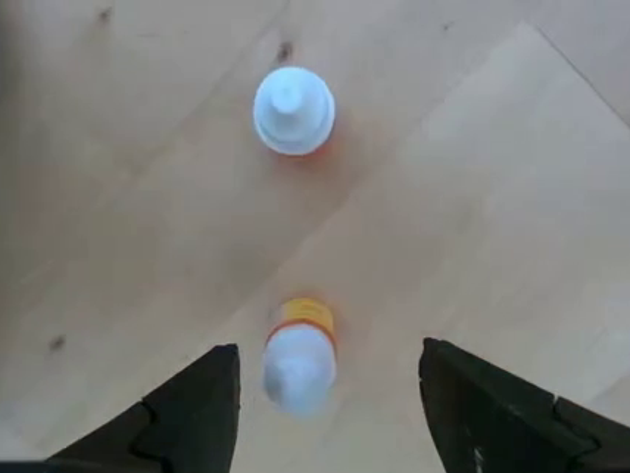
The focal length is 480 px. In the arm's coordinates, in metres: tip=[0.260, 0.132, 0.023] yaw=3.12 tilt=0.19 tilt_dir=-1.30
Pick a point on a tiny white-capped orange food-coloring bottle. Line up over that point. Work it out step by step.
Tiny white-capped orange food-coloring bottle: pixel (301, 354)
Going straight down, the gripper lands at: (326, 353)
Gap right in the image ≈ -0.006 m
Gap up in the image ≈ 0.001 m
Image right, in the arm's axes = (cos(yaw), sin(yaw)) = (cos(3.12), sin(3.12)) = (-1.000, 0.022)
Image up, in the arm's axes = (-sin(yaw), cos(yaw)) = (-0.022, -1.000)
Move = gap right × image right + gap up × image up = -0.006 × (-1.000, 0.022) + 0.001 × (-0.022, -1.000) = (0.006, -0.001) m
New position = tip + move = (0.260, 0.132) + (0.006, -0.001) = (0.266, 0.131) m
Length of the move = √(0.006² + (-0.001)²) = 0.006 m
Lined up before moving (within 0.02 m)? 0.006 < 0.02, so yes
